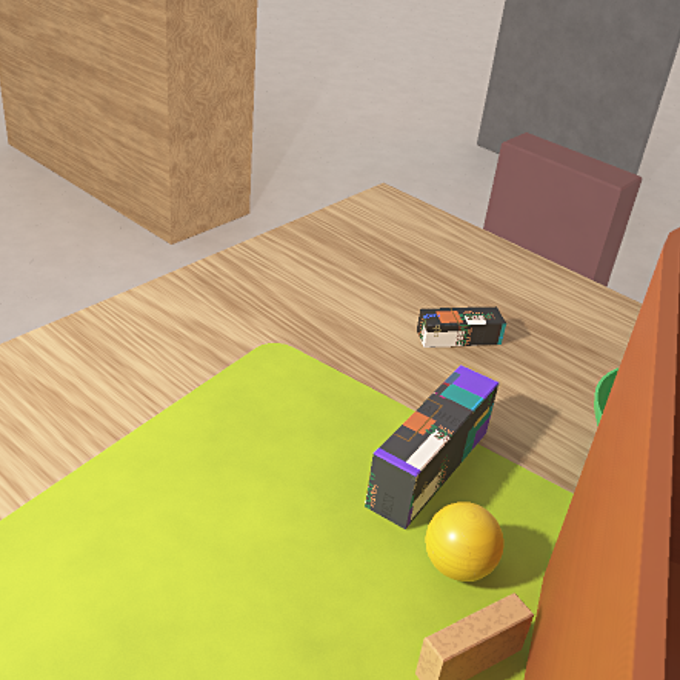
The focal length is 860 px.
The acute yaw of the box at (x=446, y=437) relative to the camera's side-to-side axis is 56 deg.
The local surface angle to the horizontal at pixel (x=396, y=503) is 90 deg.
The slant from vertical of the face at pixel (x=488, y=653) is 0 deg.
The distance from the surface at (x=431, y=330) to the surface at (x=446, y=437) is 14.4 centimeters.
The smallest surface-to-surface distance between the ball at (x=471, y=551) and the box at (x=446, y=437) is 1.5 centimeters.
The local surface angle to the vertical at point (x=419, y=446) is 90 deg.
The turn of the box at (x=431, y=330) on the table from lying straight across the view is 11 deg.
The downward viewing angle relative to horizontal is 36 deg.
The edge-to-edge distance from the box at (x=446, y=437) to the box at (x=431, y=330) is 7.3 centimeters.
